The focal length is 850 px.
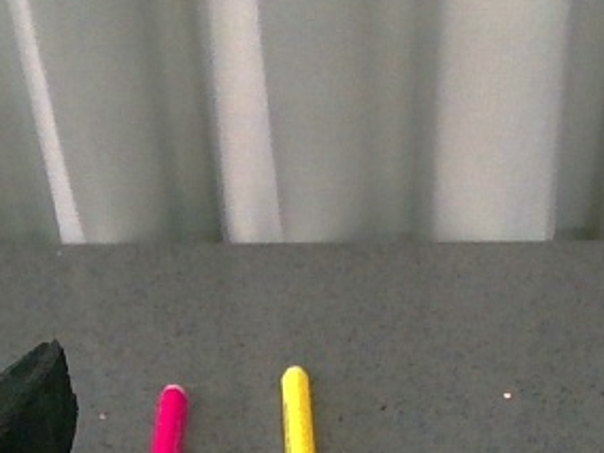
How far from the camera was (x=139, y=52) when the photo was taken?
61.2 cm

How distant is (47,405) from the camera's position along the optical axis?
0.095 metres

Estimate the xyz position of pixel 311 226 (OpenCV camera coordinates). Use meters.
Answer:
(0.008, 0.000, 0.663)

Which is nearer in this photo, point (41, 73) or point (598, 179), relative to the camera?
point (41, 73)

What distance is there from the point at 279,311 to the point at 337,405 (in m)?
0.099

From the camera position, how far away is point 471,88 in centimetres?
59.2

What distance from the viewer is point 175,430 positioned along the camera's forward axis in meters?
0.480

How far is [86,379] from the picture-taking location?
1.758ft

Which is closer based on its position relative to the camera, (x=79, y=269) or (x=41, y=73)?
(x=41, y=73)

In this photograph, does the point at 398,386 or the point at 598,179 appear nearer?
the point at 398,386

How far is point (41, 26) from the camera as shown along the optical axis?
563 mm

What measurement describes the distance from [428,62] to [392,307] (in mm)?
177

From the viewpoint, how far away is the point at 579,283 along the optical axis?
0.594 meters

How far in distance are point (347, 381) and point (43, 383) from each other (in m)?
0.437

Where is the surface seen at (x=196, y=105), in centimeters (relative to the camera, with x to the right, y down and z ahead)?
(-7.9, -9.2, 64.1)

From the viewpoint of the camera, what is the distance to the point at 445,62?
0.589 meters

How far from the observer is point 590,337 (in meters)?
0.545

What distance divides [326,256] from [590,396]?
0.220 meters

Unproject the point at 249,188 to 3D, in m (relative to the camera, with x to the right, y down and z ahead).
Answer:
(-0.039, -0.029, 0.639)

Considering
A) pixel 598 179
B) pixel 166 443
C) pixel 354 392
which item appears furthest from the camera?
pixel 598 179

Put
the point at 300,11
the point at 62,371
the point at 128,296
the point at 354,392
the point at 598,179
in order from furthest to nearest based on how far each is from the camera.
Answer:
the point at 598,179
the point at 128,296
the point at 300,11
the point at 354,392
the point at 62,371

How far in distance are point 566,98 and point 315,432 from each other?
296 millimetres

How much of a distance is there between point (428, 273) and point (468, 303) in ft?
0.146
